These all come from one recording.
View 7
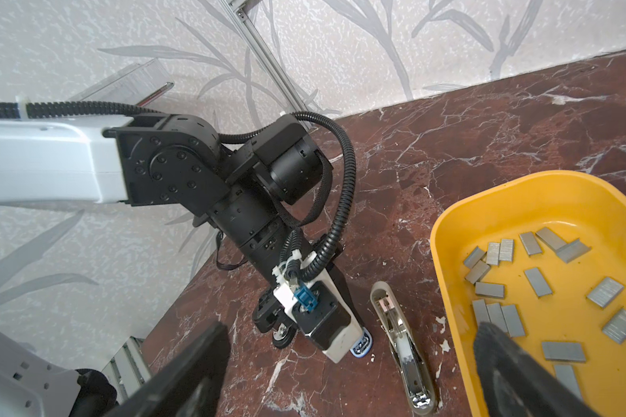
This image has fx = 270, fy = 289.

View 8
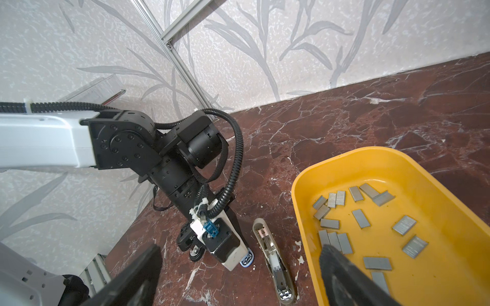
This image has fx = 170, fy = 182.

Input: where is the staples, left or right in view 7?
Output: right
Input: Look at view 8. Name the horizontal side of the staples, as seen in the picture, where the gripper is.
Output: left
